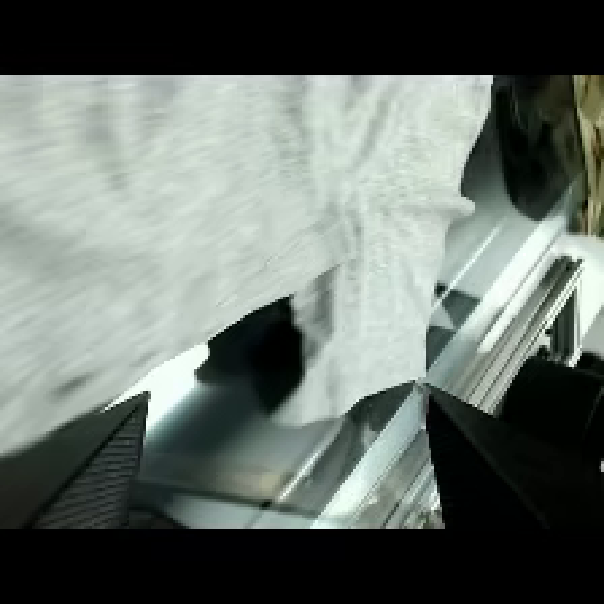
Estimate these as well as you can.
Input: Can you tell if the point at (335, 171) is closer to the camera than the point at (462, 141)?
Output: yes
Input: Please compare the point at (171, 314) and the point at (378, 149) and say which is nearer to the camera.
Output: The point at (171, 314) is nearer.
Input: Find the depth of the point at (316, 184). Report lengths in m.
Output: Close to 0.324 metres.
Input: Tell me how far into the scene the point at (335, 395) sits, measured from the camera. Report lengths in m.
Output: The depth is 0.372 metres.
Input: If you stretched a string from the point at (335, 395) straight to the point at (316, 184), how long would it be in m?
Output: My estimate is 0.122 metres.
